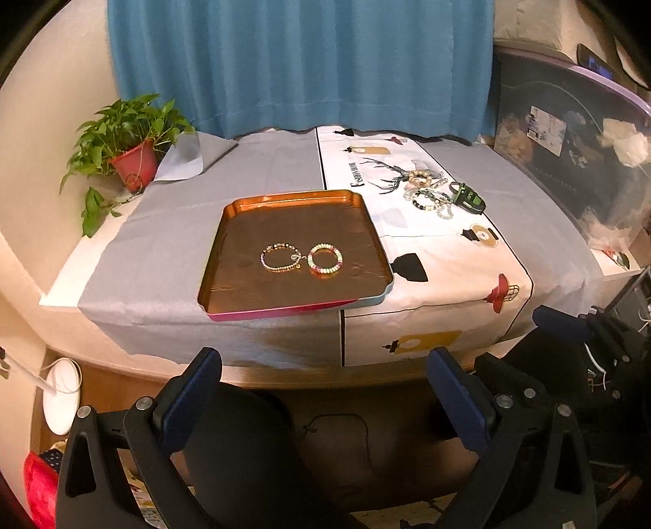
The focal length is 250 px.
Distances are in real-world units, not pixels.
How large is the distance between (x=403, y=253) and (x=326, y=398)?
54.2cm

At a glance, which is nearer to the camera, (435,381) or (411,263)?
(435,381)

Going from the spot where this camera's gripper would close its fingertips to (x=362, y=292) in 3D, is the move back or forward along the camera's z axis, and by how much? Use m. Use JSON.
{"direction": "forward", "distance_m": 0.179}

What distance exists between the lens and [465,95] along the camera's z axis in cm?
56.5

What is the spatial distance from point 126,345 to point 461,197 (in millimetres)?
753

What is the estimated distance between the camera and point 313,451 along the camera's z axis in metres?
0.589

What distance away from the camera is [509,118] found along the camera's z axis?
0.551 m

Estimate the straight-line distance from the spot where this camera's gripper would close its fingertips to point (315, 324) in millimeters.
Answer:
188

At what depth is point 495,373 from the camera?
0.113 meters

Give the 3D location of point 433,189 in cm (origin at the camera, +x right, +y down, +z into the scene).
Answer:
(23.7, -18.7, 48.0)

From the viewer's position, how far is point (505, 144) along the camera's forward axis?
24.71 inches

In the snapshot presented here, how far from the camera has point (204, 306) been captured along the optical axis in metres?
0.299

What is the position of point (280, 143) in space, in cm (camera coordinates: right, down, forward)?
(-13.0, -40.7, 68.4)

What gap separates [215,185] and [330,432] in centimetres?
73.2

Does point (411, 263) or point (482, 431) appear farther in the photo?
point (411, 263)

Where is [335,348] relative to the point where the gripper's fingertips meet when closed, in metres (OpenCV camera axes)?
(0.019, 0.077, 0.244)

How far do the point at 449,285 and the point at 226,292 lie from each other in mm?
301

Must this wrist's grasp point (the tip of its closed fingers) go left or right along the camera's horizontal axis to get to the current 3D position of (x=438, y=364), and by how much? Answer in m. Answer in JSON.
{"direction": "right", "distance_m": 0.050}

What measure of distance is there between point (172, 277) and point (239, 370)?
34.8 cm

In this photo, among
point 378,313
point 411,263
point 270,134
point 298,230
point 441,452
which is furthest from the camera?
point 270,134

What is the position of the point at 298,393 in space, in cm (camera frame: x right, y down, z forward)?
(-7.6, 36.0, 70.8)

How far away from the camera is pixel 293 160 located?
0.590m

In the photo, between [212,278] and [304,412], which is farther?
[304,412]

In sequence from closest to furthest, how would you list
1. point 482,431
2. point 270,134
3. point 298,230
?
point 482,431 < point 298,230 < point 270,134

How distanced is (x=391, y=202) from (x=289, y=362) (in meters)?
0.343

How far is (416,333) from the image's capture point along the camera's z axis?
13.82 inches

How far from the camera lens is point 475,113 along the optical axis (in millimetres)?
593
